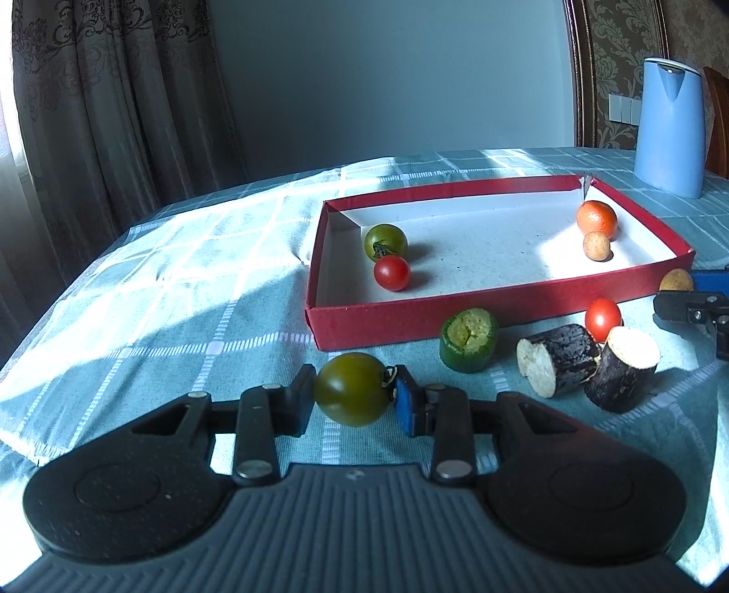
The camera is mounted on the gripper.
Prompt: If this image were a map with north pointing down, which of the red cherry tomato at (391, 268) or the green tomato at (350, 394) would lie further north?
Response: The green tomato.

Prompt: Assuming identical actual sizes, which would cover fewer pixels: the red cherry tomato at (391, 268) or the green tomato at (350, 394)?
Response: The red cherry tomato.

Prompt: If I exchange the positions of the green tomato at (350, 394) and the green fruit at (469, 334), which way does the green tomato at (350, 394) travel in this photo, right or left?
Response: Right.

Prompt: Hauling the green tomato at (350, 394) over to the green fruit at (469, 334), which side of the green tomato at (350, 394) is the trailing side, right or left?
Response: Left.

